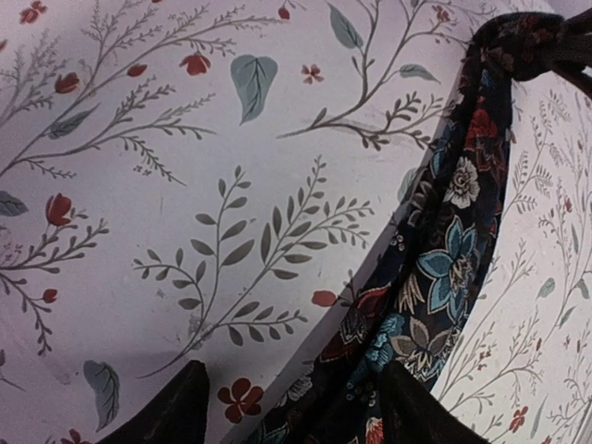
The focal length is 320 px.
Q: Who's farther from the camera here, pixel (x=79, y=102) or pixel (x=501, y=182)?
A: Pixel (x=501, y=182), by depth.
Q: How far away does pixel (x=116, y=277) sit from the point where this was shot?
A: Looks like 3.7 inches.
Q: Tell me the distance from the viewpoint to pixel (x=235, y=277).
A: Somewhere near 4.1 inches.
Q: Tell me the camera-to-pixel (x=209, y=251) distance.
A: The depth is 4.1 inches.
